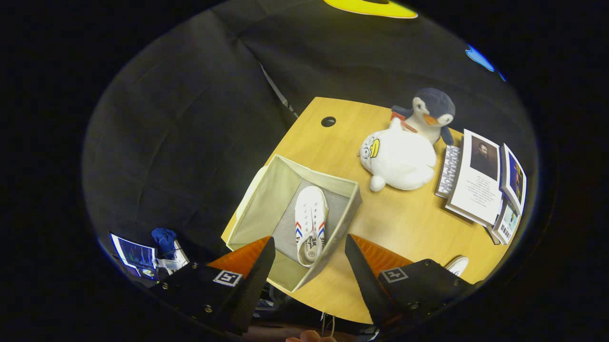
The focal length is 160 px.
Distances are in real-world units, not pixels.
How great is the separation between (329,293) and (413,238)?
27.8 centimetres

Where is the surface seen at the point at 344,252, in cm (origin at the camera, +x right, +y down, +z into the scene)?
(8.8, 22.2, 35.1)

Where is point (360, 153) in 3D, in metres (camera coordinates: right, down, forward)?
(0.133, -0.072, 0.390)

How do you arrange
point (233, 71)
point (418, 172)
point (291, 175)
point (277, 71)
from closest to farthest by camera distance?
point (418, 172), point (291, 175), point (233, 71), point (277, 71)

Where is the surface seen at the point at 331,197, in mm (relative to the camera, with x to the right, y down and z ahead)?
(59, 66, 428)

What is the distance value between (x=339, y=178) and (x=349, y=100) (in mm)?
529

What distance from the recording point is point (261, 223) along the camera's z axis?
0.372 m

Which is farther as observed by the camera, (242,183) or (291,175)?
(242,183)

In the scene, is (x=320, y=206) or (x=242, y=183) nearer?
(x=320, y=206)

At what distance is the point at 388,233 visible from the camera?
33.2 cm

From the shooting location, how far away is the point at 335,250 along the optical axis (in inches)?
14.20

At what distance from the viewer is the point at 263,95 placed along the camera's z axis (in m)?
0.751

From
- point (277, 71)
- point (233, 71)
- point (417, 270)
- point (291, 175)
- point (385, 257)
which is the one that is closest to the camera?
point (417, 270)

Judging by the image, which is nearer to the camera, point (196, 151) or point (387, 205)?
point (387, 205)

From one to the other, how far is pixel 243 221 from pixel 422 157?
0.426 metres

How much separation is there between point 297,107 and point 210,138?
1.836 ft

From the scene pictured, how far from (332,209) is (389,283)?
35.7 centimetres

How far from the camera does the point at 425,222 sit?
302mm

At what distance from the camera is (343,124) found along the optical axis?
0.527 m

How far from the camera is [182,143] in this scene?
0.554m

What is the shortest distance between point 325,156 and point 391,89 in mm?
379

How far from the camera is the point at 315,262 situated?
21.2 cm

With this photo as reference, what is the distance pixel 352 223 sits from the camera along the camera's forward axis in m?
0.379
